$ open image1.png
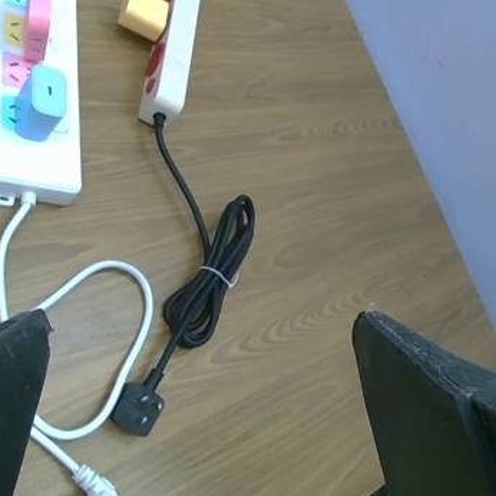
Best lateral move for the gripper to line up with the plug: left.
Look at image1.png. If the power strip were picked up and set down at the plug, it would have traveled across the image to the right.
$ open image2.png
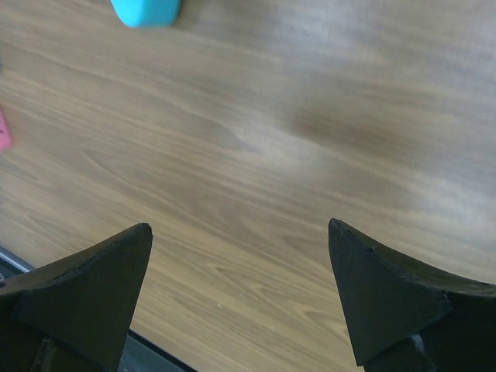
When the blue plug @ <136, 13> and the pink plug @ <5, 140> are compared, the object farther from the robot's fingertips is the pink plug.
